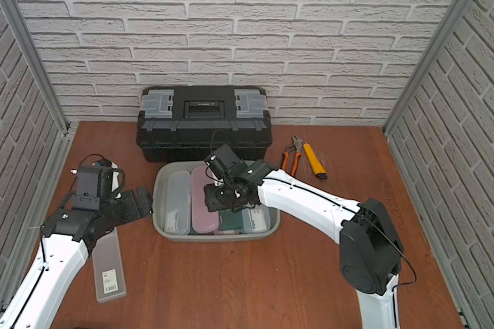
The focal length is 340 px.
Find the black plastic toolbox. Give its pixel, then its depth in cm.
(211, 121), 99.8 cm
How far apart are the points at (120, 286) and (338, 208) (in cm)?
58.0
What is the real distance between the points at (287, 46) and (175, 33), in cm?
33.7
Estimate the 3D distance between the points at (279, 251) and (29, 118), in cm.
84.3
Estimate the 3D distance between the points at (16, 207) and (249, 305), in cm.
71.2
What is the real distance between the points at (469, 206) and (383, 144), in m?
0.354
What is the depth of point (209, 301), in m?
0.847
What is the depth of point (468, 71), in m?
0.896
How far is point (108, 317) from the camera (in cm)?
82.8
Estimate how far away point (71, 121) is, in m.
1.259
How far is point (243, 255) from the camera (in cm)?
92.7
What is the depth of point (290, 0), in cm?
92.0
